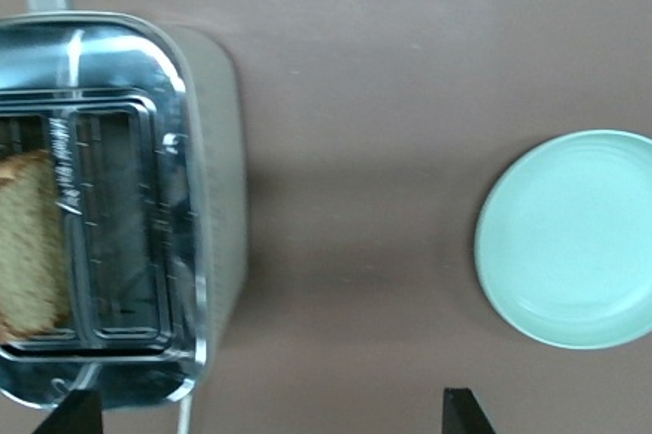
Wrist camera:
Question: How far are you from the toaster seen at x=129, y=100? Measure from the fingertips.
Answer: around 0.217 metres

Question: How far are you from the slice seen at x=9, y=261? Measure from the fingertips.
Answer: around 0.227 metres

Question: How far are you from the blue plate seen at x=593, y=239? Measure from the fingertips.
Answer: around 0.440 metres

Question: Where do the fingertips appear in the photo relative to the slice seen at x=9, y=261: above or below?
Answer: below

